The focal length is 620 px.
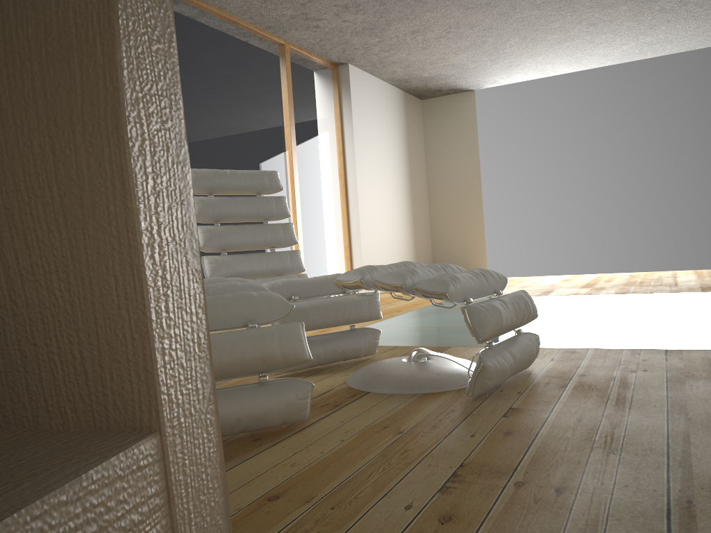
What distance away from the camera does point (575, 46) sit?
6.41 metres

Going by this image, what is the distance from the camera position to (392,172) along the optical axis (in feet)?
24.0

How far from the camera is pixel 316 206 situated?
235 inches

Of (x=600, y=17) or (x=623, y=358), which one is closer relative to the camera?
(x=623, y=358)

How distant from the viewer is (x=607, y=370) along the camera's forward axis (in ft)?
7.34

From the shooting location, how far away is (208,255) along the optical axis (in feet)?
14.9

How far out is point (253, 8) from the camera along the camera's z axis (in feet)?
15.9

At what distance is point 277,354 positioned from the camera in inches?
67.2

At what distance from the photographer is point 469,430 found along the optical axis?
164 centimetres

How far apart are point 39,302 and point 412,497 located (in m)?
1.12

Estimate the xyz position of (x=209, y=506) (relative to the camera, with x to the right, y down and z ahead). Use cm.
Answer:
(-6, 11, 27)

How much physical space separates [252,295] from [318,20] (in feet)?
12.9

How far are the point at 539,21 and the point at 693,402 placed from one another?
463cm

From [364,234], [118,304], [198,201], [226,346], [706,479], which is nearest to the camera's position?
[118,304]

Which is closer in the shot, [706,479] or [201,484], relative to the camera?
[201,484]

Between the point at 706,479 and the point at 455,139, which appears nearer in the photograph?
the point at 706,479

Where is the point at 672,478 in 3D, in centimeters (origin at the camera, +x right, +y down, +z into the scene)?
(64, 46, 123)

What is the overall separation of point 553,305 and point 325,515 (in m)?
3.58

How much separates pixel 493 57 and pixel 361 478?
6.04 metres

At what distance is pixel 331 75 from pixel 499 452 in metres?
5.50

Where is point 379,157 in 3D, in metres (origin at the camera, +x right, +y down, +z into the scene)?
(0.27, -1.03, 6.99)

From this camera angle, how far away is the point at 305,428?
69.4 inches

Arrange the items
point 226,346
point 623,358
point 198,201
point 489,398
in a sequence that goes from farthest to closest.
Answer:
1. point 198,201
2. point 623,358
3. point 489,398
4. point 226,346
